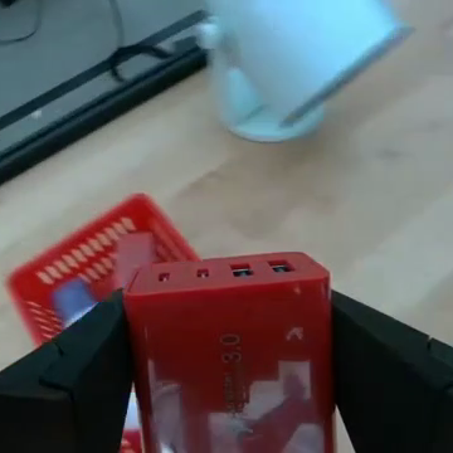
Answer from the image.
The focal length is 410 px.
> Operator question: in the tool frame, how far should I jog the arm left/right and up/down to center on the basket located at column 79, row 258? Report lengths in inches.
3.4 inches left, then 2.5 inches down
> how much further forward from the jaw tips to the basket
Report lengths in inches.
approximately 6.7 inches
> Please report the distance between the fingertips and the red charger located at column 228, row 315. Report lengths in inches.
approximately 0.9 inches
